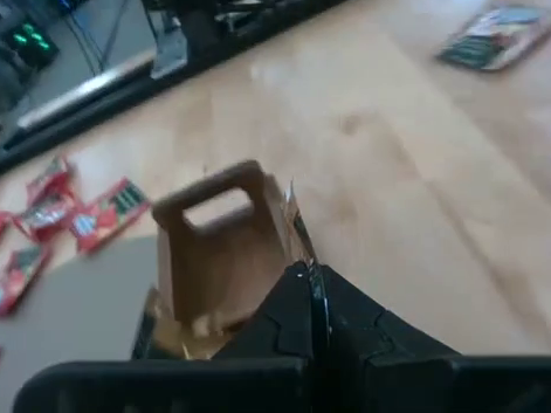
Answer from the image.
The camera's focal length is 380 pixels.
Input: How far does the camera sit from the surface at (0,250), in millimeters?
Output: 392 millimeters
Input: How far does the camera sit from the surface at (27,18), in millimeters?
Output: 4466 millimeters
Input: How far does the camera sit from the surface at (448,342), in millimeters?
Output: 175 millimeters
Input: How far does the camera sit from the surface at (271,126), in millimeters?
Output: 338 millimeters
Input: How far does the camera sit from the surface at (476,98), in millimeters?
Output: 262 millimeters
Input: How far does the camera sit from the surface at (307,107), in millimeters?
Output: 336 millimeters
